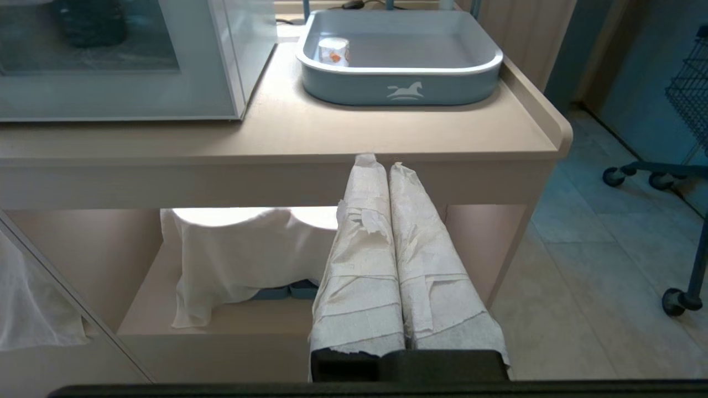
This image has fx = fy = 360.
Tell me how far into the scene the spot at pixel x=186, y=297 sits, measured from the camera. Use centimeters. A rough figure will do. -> Approximately 82 cm.
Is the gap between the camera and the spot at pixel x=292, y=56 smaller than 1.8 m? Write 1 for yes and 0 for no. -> 1
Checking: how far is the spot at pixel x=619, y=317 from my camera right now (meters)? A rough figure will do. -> 1.31 m from the camera.
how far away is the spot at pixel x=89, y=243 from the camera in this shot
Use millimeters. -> The depth is 732 mm.
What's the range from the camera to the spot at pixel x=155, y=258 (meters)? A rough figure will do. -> I'd estimate 0.96 m.
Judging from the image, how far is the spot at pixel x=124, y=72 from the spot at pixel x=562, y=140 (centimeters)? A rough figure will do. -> I'd say 58 cm.
